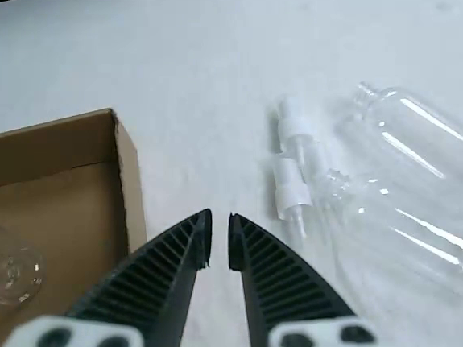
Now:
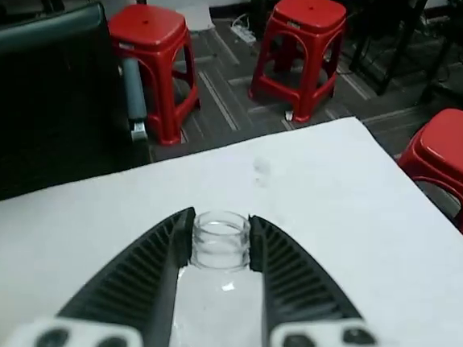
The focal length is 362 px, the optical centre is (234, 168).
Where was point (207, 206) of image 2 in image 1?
[337, 9]
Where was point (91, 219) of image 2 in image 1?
[190, 19]
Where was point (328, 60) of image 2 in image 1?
out of view
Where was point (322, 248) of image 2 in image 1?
out of view
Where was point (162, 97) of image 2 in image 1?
out of view
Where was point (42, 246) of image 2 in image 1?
[134, 43]
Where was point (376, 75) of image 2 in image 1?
out of view
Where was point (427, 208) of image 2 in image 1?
out of view
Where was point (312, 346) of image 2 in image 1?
on the gripper
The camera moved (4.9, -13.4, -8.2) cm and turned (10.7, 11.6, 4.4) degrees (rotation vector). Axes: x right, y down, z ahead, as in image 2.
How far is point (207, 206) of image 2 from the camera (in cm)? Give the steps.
Same point in image 1: (337, 9)
Lens distortion: small
Corrected for the turn = (337, 9) rotated by (-10.7, -11.6, -4.4) degrees = (248, 84)
Parallax in y = 84 - 206 = -122 px
Pixels from centre = 84 - 168 = -84 px
Depth = (focal length * move down - pixels from centre * move ahead) / parallax = (362 * (-13.4) - (-84) * (-8.2)) / (-122) = (-4850.8 - 688.8) / (-122) = -5539.6 / (-122) = 45.4 cm
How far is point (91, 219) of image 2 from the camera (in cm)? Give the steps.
Same point in image 1: (190, 19)
Lens distortion: small
Corrected for the turn = (190, 19) rotated by (-10.7, -11.6, -4.4) degrees = (108, 95)
Parallax in y = 95 - 219 = -124 px
Pixels from centre = 95 - 168 = -73 px
Depth = (focal length * move down - pixels from centre * move ahead) / parallax = (362 * (-13.4) - (-73) * (-8.2)) / (-124) = (-4850.8 - 598.6) / (-124) = -5449.4 / (-124) = 43.9 cm
